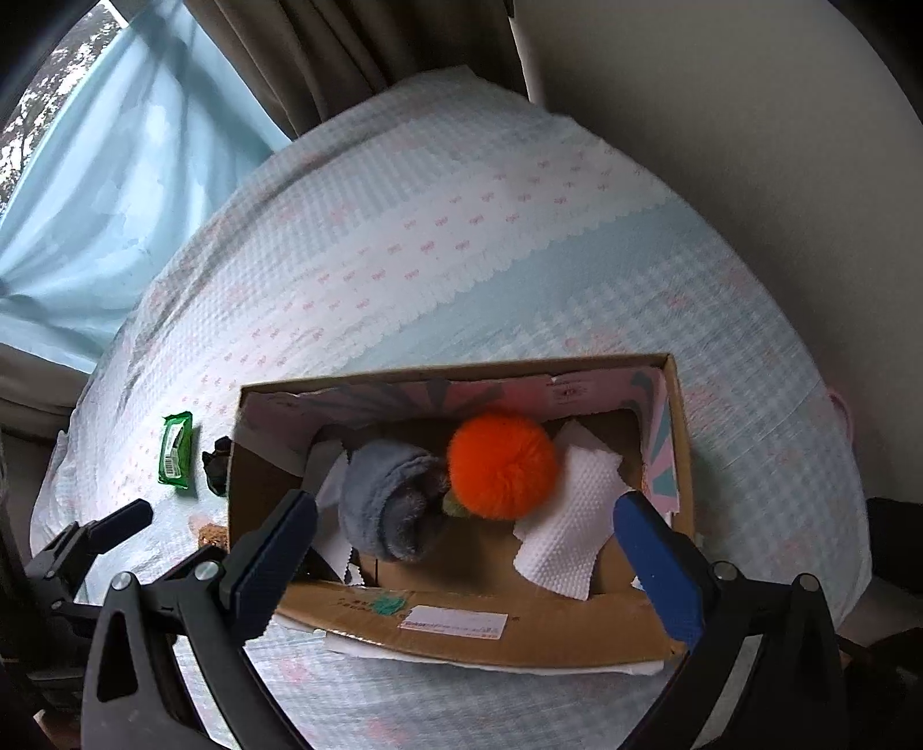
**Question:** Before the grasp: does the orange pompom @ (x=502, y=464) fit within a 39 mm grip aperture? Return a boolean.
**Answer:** false

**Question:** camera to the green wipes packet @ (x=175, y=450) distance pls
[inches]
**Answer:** It's about 14.1 in away.

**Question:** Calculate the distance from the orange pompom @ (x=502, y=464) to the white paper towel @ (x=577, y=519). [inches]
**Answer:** 2.5 in

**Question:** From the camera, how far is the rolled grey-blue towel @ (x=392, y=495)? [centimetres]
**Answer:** Roughly 21.8 cm.

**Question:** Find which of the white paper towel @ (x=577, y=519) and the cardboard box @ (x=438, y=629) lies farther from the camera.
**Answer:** The white paper towel is the farther one.

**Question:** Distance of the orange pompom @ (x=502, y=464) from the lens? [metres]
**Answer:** That's 0.206 m.

